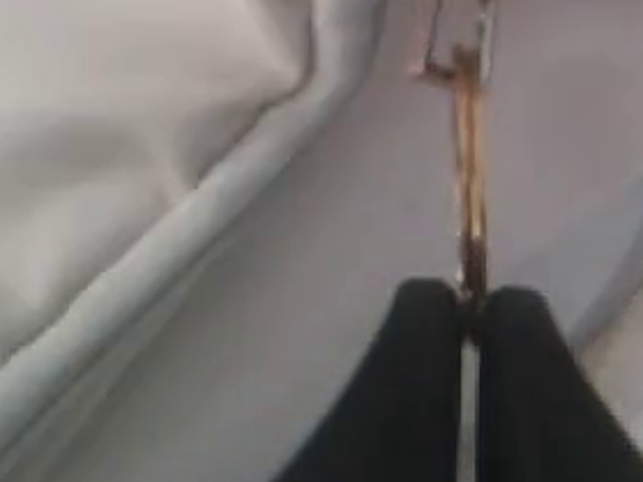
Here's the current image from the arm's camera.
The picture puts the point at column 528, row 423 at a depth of 9.1 centimeters.
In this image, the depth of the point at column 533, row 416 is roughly 9.2 centimeters.
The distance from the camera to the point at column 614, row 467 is 8.5 centimeters.
